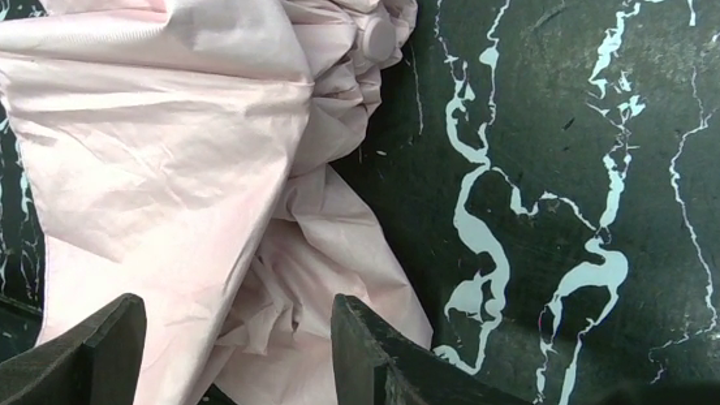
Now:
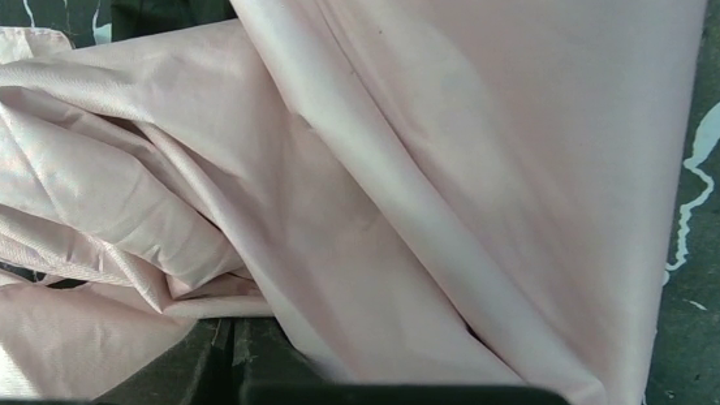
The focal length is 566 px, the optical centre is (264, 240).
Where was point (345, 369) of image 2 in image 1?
out of view
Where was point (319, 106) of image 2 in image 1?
out of view
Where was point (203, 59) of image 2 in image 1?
out of view
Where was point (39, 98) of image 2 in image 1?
out of view
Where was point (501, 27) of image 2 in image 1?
out of view
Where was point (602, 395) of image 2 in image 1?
out of view
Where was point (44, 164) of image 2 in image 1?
out of view
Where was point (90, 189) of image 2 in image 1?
out of view
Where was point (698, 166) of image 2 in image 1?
out of view
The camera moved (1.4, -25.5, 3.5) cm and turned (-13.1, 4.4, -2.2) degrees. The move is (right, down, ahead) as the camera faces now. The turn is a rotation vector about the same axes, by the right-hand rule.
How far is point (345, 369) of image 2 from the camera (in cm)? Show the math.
In image 1: out of view, so can't triangulate
Estimated depth ≈ 12.1 cm
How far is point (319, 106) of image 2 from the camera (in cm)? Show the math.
In image 1: out of view, so can't triangulate
Estimated depth ≈ 12.2 cm
